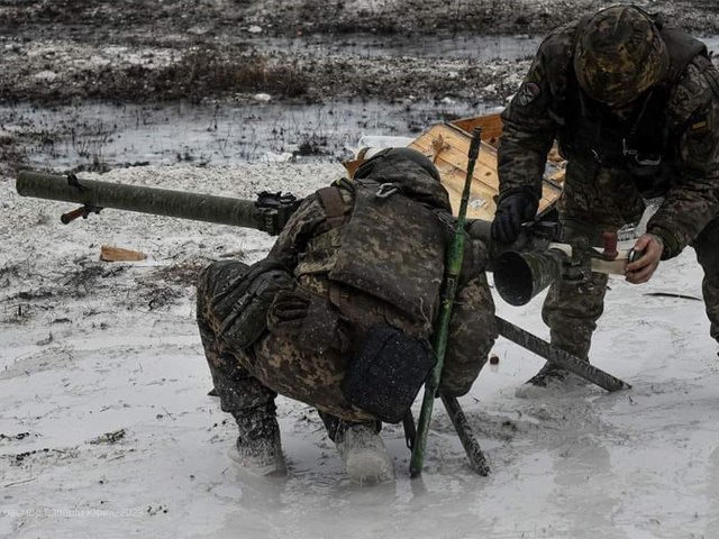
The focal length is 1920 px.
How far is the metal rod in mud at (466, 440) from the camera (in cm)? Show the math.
Endpoints: (449, 397), (484, 476)
Actual span ≈ 32.3 cm
Span in the image = √((484 − 449)² + (476 − 397)²) = 86 px
Depth = focal length × actual span ÷ span in the image = 1920 × 32.3 ÷ 86 = 721.1 cm
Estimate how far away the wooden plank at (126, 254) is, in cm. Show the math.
Endpoints: (100, 252), (147, 258)
Actual span ≈ 33.3 cm
Span in the image = √((147 − 100)² + (258 − 252)²) = 47 px
Depth = focal length × actual span ÷ span in the image = 1920 × 33.3 ÷ 47 = 1360.3 cm
